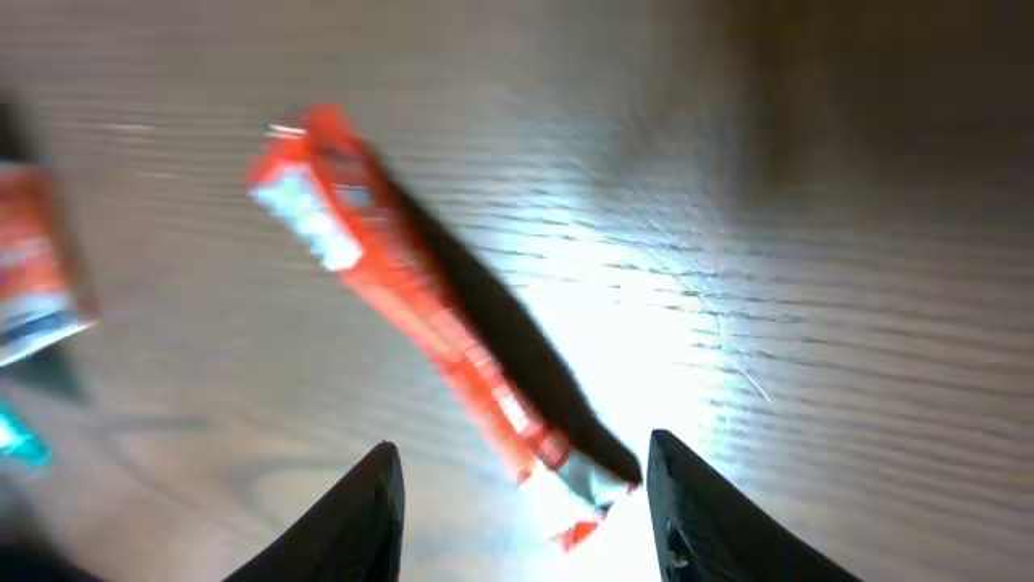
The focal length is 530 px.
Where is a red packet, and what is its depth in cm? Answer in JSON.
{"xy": [428, 307], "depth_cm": 14.7}
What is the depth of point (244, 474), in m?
0.245
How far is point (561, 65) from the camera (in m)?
0.123
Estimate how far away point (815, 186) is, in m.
0.115
